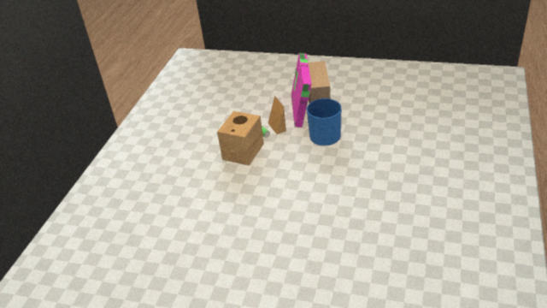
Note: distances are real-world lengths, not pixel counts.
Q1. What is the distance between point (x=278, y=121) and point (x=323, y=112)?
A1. 8.4 cm

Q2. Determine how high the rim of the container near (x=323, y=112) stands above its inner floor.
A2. 5.7 cm

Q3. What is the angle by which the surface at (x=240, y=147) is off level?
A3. 90°

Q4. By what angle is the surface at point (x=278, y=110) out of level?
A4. 71°

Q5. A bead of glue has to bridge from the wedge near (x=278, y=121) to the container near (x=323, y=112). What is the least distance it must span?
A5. 4.3 cm

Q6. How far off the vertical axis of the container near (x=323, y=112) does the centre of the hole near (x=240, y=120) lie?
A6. 14.7 cm

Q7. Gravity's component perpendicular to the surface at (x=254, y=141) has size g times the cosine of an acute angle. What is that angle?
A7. 90°

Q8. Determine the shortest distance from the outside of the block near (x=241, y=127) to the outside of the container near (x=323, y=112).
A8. 8.1 cm

